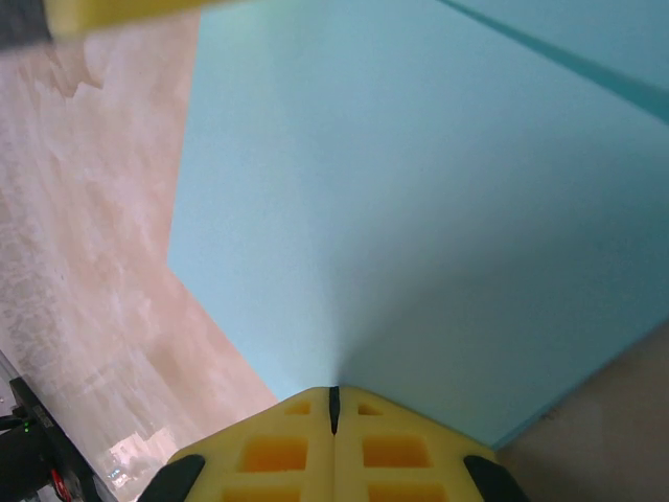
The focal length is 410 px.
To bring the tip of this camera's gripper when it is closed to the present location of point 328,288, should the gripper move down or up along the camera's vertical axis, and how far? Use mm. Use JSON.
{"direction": "up", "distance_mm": 28}

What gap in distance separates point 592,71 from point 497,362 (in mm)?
43

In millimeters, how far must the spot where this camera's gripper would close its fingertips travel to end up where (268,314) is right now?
29

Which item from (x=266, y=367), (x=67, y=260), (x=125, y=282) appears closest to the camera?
(x=266, y=367)

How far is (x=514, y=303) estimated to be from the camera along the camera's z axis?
61 millimetres

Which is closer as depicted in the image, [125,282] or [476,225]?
[476,225]

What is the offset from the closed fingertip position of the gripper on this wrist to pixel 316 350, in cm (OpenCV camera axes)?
(-0.5, -1.3, 0.2)

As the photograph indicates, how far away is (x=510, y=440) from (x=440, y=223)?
0.038m

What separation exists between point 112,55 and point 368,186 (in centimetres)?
9.6

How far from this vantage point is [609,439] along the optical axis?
58 millimetres

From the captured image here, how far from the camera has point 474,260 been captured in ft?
0.209

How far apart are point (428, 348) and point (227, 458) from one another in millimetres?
38

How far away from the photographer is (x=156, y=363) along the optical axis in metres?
0.164

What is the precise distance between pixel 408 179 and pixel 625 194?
3.0cm

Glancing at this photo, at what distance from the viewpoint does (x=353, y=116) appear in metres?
0.070

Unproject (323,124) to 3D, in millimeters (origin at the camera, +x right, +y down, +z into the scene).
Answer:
(-2, -24, 75)

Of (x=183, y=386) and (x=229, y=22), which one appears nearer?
(x=229, y=22)

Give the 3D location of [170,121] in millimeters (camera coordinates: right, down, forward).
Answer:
(-43, -35, 108)

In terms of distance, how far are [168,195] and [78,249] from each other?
3.89 inches

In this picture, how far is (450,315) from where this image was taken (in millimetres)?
69

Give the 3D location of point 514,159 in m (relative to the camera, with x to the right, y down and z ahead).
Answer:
(0.024, -0.013, 0.056)

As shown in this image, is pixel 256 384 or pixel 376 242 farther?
pixel 256 384

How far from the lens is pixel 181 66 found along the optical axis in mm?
98

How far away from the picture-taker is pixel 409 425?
0.073 m

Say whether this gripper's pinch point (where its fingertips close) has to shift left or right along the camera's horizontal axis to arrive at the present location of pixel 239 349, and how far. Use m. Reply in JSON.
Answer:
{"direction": "left", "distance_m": 0.028}

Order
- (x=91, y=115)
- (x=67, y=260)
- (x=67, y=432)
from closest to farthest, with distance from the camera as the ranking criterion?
(x=91, y=115) < (x=67, y=260) < (x=67, y=432)

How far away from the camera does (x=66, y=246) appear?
7.88 inches
